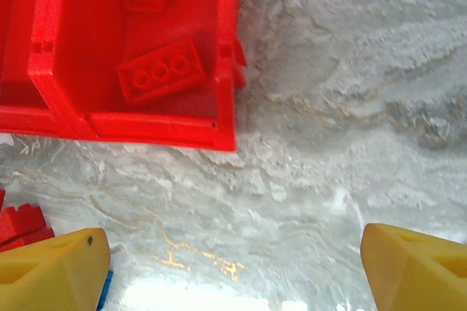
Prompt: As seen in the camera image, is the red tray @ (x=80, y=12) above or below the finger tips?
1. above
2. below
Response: 1. above

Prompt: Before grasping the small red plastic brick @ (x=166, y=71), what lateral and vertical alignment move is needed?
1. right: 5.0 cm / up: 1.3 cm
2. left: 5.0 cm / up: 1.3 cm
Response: 2. left: 5.0 cm / up: 1.3 cm

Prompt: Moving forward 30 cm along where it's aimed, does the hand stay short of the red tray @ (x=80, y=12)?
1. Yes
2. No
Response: 2. No

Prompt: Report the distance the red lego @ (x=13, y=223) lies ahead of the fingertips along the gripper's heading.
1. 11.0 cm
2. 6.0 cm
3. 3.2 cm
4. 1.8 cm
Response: 1. 11.0 cm

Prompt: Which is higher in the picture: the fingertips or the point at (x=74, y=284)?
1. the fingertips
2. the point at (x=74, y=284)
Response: 1. the fingertips

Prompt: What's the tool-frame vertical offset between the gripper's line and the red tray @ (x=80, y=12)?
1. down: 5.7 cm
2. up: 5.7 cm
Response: 2. up: 5.7 cm

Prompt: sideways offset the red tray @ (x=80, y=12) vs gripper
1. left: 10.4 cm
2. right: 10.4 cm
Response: 1. left: 10.4 cm

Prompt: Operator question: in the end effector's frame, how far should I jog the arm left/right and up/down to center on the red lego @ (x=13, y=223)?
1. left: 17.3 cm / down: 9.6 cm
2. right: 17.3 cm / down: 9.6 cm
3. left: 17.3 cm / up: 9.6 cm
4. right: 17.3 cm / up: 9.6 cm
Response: 1. left: 17.3 cm / down: 9.6 cm

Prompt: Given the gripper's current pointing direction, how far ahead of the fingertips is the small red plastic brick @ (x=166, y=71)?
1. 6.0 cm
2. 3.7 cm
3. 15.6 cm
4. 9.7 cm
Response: 3. 15.6 cm

